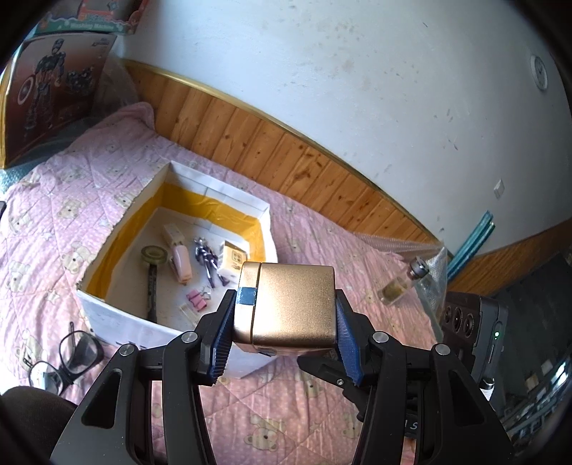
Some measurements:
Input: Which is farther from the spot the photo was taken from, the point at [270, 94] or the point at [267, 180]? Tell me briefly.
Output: The point at [267, 180] is further.
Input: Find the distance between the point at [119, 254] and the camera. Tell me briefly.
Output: I'd say 254 mm.
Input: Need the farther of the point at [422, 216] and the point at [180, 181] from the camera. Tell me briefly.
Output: The more distant is the point at [422, 216].
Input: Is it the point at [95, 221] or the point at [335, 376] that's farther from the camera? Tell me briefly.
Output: The point at [95, 221] is farther.
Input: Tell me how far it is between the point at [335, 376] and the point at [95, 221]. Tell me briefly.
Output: Looks like 446 mm.
